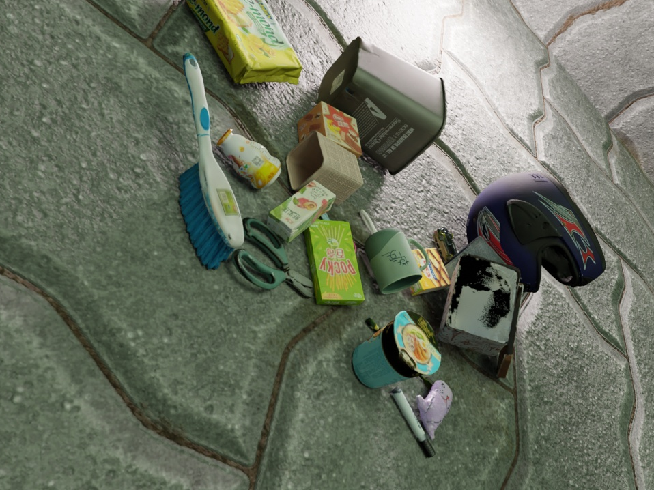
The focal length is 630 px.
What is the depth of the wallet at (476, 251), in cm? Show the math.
Opposite edges: (446, 271), (500, 257)
Real size across the view ≈ 12.2 cm
Size in the image = √((500 - 446)² + (271 - 257)²) = 56 px
Depth = focal length × real size / size in the image = 630 × 12.2 / 56 = 137.2 cm
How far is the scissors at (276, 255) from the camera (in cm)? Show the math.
Opposite edges: (243, 222), (313, 292)
Real size across the view ≈ 16.2 cm
Size in the image = √((313 - 243)² + (292 - 222)²) = 99 px
Depth = focal length × real size / size in the image = 630 × 16.2 / 99 = 103.1 cm
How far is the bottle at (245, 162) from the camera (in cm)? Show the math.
Opposite edges: (222, 135), (274, 181)
Real size across the view ≈ 11.6 cm
Size in the image = √((274 - 222)² + (181 - 135)²) = 69 px
Depth = focal length × real size / size in the image = 630 × 11.6 / 69 = 105.9 cm
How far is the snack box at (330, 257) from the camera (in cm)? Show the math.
Opposite edges: (326, 220), (341, 305)
Real size across the view ≈ 15.1 cm
Size in the image = √((341 - 326)² + (305 - 220)²) = 86 px
Depth = focal length × real size / size in the image = 630 × 15.1 / 86 = 110.6 cm
